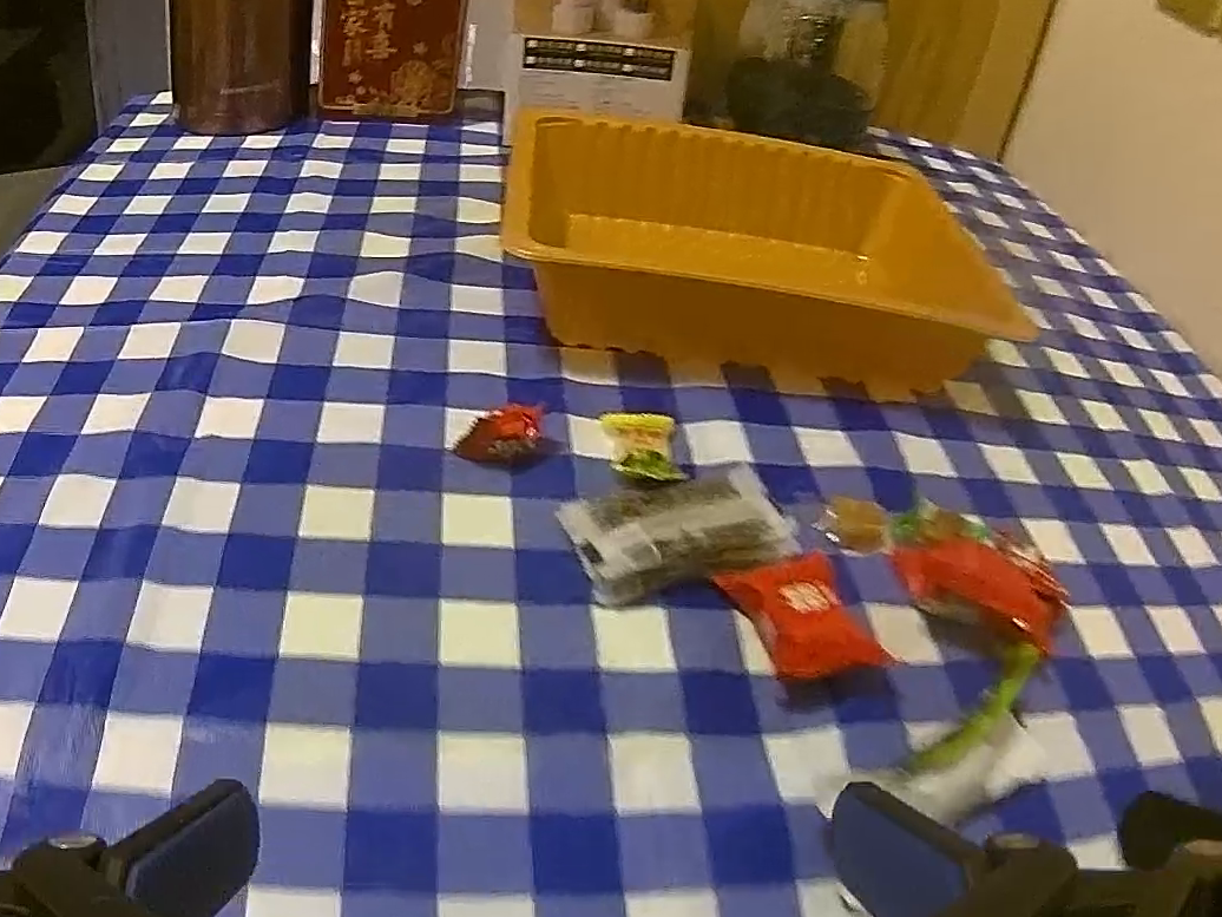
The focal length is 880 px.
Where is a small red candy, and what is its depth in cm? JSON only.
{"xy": [503, 433], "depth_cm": 35.8}
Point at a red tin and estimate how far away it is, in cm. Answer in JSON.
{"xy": [394, 18], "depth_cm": 55.6}
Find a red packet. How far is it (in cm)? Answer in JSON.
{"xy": [801, 616], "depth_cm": 30.0}
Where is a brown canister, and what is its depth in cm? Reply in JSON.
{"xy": [243, 6], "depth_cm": 51.5}
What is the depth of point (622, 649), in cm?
31.3
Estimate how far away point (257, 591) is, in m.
0.308
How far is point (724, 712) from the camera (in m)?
0.299
